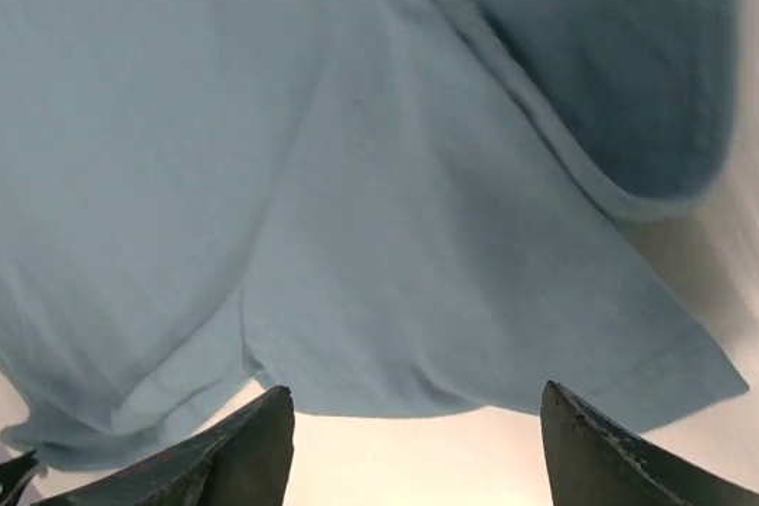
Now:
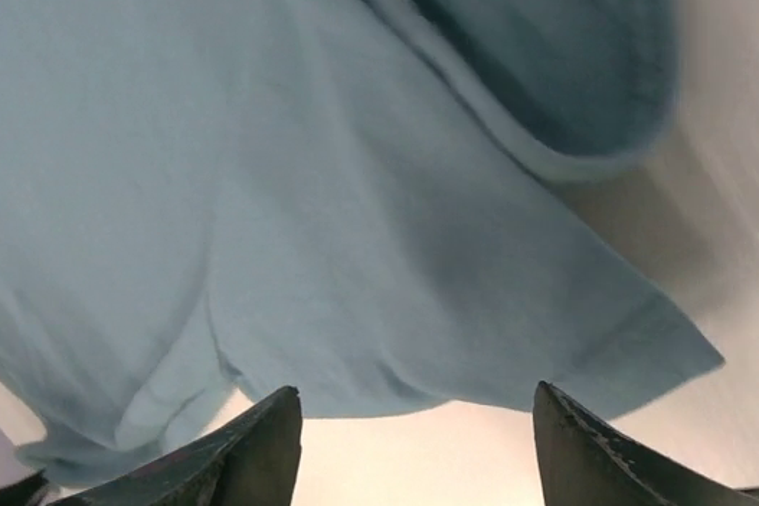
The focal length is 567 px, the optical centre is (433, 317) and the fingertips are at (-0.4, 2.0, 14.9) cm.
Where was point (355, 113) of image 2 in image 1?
[435, 136]
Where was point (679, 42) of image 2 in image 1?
[735, 105]
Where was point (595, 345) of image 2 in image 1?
[634, 365]
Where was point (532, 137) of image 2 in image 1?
[605, 177]
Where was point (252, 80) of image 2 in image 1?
[327, 93]
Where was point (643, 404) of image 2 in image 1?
[669, 422]
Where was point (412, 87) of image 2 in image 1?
[496, 120]
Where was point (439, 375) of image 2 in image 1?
[475, 382]
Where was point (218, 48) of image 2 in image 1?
[297, 60]
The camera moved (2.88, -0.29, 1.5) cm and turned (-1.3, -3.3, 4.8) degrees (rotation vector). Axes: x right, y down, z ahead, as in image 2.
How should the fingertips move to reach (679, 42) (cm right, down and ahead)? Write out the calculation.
Same point in image 1: (735, 105)
Lens distortion: small
Without the rotation = (735, 105) rotated by (1.3, 3.3, -4.8) degrees = (761, 56)
Disparity in x = 761 − 679 = 82 px
Pixels from centre = 761 − 433 = 328 px
Depth = (focal length × move right − pixels from centre × move ahead) / disparity = (567 × 2.88 − 328 × 1.5) / 82 = (1632.96 − 492) / 82 = 1140.96 / 82 = 13.9 cm
Right of the camera = (x − centre x) × depth / focal length = (679 − 433) × 13.9 / 567 = 6.0 cm
Down from the camera = (y − centre y) × depth / focal length = (42 − 317) × 13.9 / 567 = -6.7 cm
Offset = (right, down, depth) − fingertips = (6.0, -6.7, 13.9) − (-0.4, 2.0, 14.9) = (6.4, -8.7, -1.0) cm
Would closing now pinch that exact spot? no
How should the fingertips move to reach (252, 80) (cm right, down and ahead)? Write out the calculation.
Same point in image 1: (327, 93)
Lens distortion: small
Without the rotation = (327, 93) rotated by (1.3, 3.3, -4.8) degrees = (341, 89)
Disparity in x = 341 − 252 = 89 px
Pixels from centre = 341 − 433 = -92 px
Depth = (focal length × move right − pixels from centre × move ahead) / disparity = (567 × 2.88 − (-92) × 1.5) / 89 = (1632.96 − (-138)) / 89 = 1770.96 / 89 = 19.9 cm
Right of the camera = (x − centre x) × depth / focal length = (252 − 433) × 19.9 / 567 = -6.4 cm
Down from the camera = (y − centre y) × depth / focal length = (80 − 317) × 19.9 / 567 = -8.3 cm
Offset = (right, down, depth) − fingertips = (-6.4, -8.3, 19.9) − (-0.4, 2.0, 14.9) = (-6.0, -10.3, 5.0) cm
Would closing now pinch that exact spot? no
